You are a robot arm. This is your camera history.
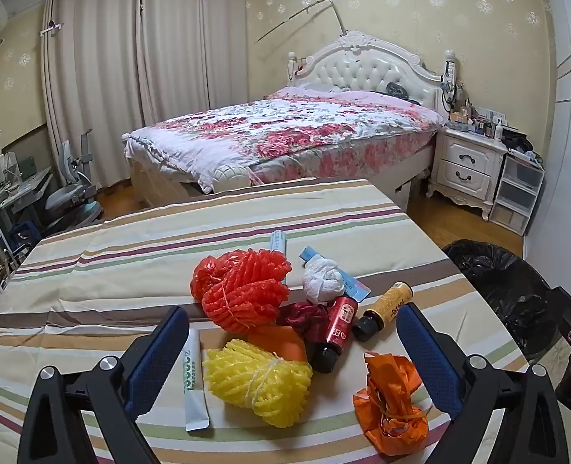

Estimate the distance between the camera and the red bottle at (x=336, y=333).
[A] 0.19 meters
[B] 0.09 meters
[A] 0.19 meters
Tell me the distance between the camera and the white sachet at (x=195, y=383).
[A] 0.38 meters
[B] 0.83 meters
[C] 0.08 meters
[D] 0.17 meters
[D] 0.17 meters
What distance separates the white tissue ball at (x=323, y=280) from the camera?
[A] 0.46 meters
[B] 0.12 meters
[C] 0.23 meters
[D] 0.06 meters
[C] 0.23 meters
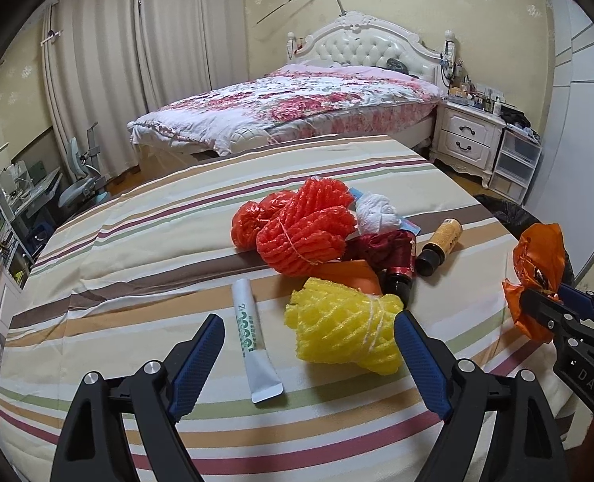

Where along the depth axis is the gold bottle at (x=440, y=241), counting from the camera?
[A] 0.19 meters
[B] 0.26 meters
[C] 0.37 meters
[A] 0.19 meters
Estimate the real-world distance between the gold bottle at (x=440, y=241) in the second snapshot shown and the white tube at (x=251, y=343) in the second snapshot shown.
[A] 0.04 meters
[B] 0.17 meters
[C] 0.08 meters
[B] 0.17 meters
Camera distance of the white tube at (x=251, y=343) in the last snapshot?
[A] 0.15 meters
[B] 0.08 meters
[A] 0.15 meters
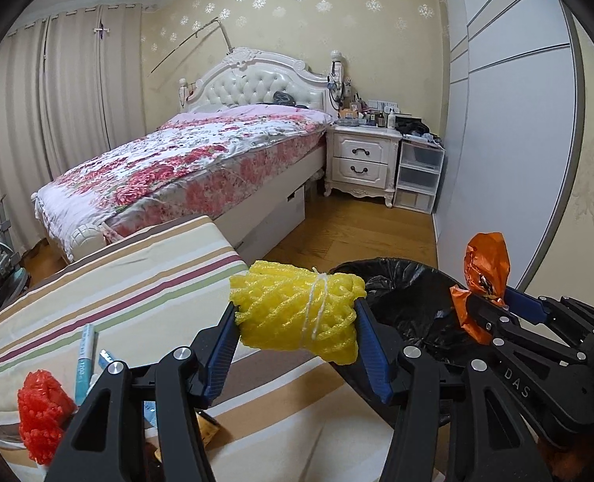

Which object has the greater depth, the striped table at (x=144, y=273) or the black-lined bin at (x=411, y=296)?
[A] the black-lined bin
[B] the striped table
[A] the black-lined bin
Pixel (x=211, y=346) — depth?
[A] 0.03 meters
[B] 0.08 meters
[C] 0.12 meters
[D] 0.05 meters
[B] 0.08 meters
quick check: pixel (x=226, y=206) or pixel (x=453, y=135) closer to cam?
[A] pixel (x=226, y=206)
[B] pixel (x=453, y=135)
[A] pixel (x=226, y=206)
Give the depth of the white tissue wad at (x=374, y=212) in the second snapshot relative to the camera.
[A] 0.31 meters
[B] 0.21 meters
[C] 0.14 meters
[B] 0.21 meters
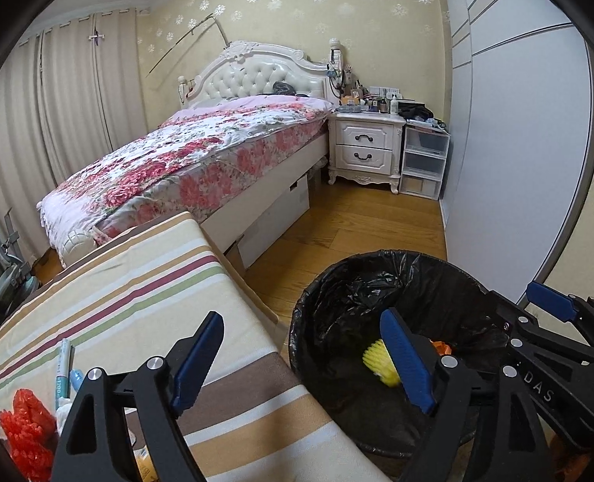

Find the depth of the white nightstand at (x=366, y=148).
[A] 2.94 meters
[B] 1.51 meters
[B] 1.51 meters
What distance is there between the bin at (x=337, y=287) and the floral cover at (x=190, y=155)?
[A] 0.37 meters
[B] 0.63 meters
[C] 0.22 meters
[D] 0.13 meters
[B] 0.63 meters
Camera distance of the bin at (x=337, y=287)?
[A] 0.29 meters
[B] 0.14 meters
[A] 0.29 meters
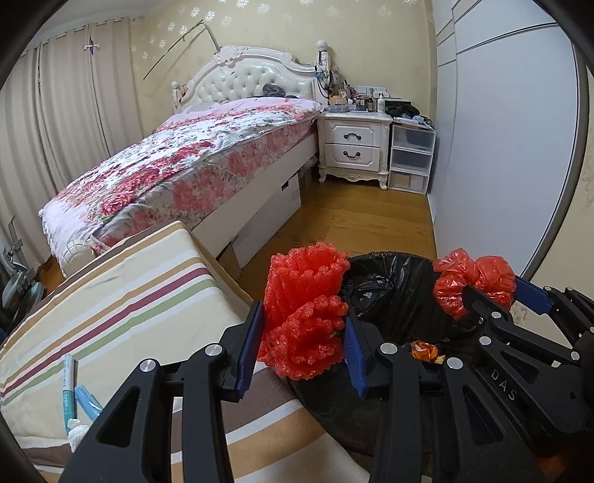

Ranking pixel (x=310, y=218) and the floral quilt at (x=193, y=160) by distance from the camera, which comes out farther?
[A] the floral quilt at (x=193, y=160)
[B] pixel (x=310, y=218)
[B] pixel (x=310, y=218)
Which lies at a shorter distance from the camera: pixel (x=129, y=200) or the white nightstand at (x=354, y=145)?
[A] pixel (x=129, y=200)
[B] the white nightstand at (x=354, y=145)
[A] pixel (x=129, y=200)
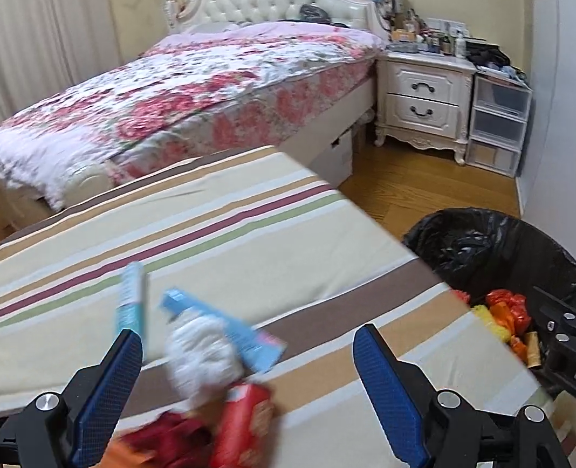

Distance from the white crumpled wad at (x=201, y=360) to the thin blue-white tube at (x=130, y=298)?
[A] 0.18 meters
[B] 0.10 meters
[B] 0.10 meters
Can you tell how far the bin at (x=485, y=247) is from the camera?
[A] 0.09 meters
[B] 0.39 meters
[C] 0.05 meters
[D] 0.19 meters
[B] 0.39 meters
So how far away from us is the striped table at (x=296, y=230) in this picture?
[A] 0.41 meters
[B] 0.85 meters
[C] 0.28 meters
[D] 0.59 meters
[C] 0.28 meters
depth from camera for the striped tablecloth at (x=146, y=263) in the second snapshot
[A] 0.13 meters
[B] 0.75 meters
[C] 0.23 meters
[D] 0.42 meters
[C] 0.23 meters
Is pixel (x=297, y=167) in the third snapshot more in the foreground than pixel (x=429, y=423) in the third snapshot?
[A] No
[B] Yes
[A] No
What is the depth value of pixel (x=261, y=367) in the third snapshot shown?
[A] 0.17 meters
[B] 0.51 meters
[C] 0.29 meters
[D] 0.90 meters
[A] 0.17 meters
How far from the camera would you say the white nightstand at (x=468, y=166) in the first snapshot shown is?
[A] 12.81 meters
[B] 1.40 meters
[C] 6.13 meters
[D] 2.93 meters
[B] 1.40 meters
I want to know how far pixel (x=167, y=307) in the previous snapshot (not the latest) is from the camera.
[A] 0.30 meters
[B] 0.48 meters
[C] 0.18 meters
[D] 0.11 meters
[C] 0.18 meters
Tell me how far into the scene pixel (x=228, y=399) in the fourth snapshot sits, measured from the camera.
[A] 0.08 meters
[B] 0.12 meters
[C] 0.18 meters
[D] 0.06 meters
[B] 0.12 meters
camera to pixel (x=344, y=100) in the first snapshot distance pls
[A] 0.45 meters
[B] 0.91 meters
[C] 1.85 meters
[C] 1.85 meters
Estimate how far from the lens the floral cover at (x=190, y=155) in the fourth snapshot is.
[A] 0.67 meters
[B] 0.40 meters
[A] 0.67 meters
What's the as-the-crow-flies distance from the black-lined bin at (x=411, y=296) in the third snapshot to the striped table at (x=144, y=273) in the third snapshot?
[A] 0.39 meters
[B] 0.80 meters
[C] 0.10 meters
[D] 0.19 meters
[A] 0.39 meters
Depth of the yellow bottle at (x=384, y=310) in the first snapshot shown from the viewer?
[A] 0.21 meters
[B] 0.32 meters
[A] 0.21 meters
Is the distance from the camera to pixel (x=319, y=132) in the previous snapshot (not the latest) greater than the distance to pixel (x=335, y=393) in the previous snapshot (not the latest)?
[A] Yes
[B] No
[A] Yes
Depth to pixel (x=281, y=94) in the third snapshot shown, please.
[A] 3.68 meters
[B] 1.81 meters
[B] 1.81 meters
